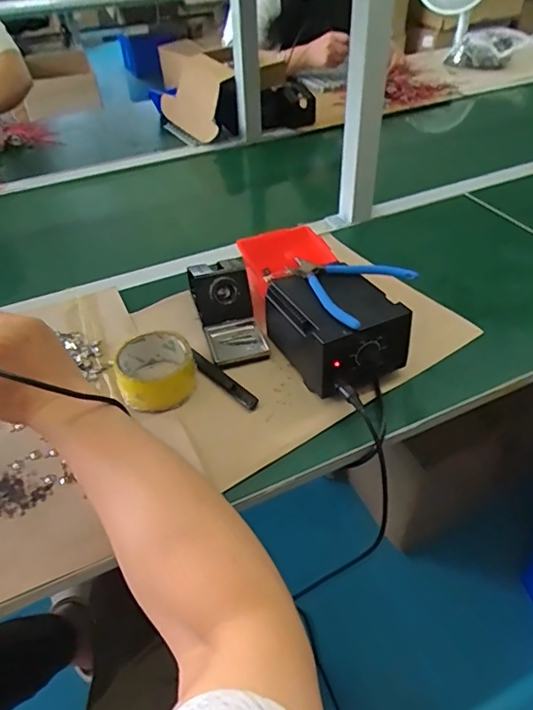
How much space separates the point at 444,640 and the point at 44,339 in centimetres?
105.7

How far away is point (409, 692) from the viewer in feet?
3.387

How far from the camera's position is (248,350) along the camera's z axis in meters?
0.646

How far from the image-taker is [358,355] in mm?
565

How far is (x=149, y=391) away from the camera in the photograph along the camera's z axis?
1.869 feet

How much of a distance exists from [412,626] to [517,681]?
22.2 centimetres

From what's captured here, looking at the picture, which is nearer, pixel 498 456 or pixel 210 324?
pixel 210 324

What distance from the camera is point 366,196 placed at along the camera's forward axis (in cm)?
87.3

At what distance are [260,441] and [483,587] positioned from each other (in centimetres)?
90.7

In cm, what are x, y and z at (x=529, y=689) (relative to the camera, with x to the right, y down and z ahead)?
(52.6, 67.0, 104.3)

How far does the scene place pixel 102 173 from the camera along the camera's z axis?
3.569ft

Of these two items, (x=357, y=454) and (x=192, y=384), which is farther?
(x=192, y=384)

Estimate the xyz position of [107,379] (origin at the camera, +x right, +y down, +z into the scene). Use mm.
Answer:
(-192, 30, 630)

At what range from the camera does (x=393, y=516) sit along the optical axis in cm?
116.2

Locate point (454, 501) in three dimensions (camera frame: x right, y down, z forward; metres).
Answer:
(0.425, 0.331, 1.175)

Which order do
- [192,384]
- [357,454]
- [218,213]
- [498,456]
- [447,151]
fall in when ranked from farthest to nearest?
[447,151]
[218,213]
[498,456]
[192,384]
[357,454]

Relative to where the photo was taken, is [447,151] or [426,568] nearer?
[426,568]

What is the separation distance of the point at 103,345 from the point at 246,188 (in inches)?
30.13

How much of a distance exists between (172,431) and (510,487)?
91.3 centimetres

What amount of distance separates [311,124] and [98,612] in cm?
121.8

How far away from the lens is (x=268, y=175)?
1.322 meters

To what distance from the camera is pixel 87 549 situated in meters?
0.461

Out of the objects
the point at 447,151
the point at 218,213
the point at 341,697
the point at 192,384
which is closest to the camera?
the point at 192,384
